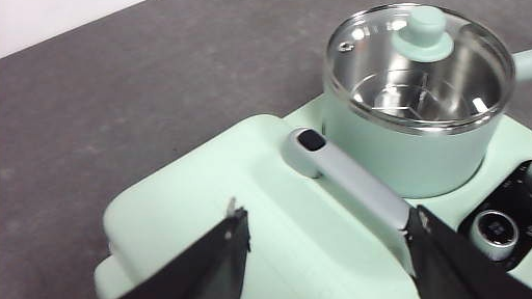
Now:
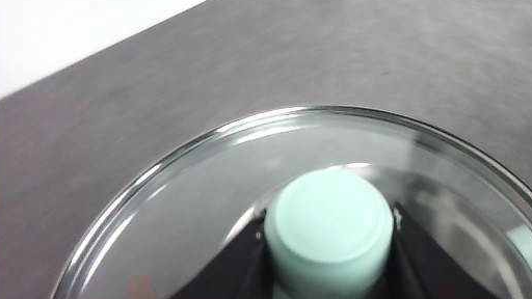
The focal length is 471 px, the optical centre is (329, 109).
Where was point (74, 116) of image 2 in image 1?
[207, 10]
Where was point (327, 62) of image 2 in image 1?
out of view
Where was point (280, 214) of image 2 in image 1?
moved
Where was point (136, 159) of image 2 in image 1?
[251, 37]
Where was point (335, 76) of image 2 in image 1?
out of view
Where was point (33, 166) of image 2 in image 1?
[183, 36]
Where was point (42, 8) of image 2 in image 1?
out of view
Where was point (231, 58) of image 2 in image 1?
out of view
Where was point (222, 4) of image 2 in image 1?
out of view
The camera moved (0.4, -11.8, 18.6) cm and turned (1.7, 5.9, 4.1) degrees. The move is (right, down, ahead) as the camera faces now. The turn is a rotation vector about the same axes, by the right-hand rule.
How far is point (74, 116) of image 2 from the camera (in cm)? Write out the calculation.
Same point in image 1: (207, 10)
Lens distortion: small
With the camera's turn undone = (207, 10) rotated by (-1.7, -5.9, -4.1) degrees = (148, 32)
Shift in y = 32 - 116 = -84 px
Pixels from centre = 32 - 109 = -77 px
Depth = (focal length * move down - pixels from centre * move ahead) / shift = (471 * (-11.8) - (-77) * 18.6) / (-84) = (-5557.8 - (-1432.2)) / (-84) = -4125.6 / (-84) = 49.1 cm
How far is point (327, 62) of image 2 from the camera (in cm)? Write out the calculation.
Same point in image 1: out of view, so can't triangulate
Estimated depth: about 57.6 cm
